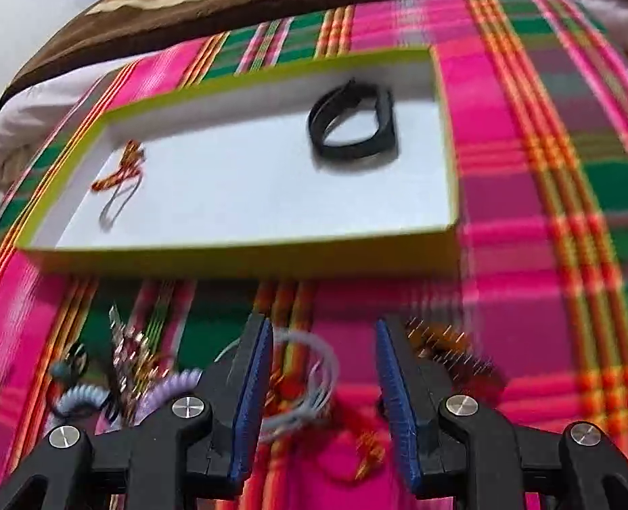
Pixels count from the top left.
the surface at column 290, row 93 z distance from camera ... 28 cm
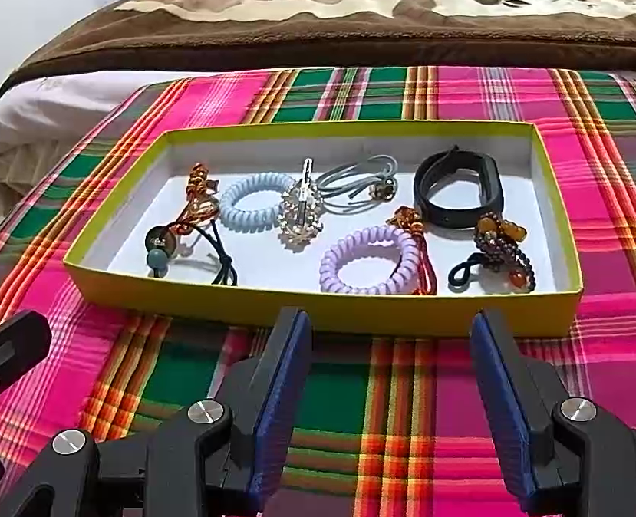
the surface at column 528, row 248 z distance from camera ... 25 cm
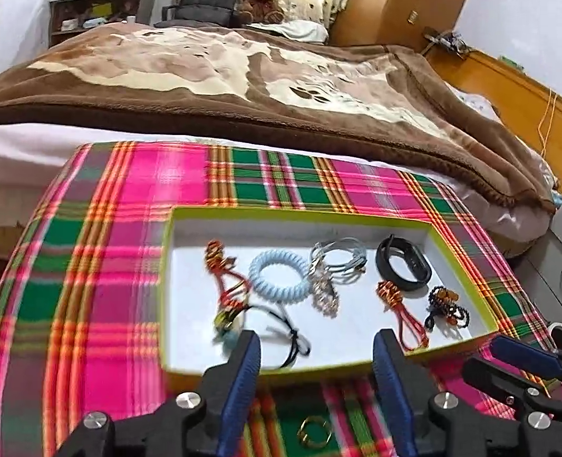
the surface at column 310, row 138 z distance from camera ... 57 cm
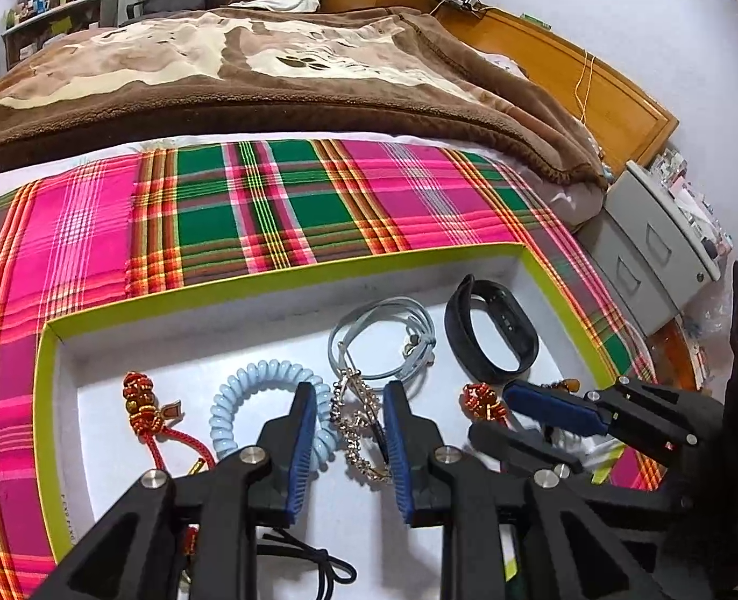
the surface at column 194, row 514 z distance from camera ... 6 cm
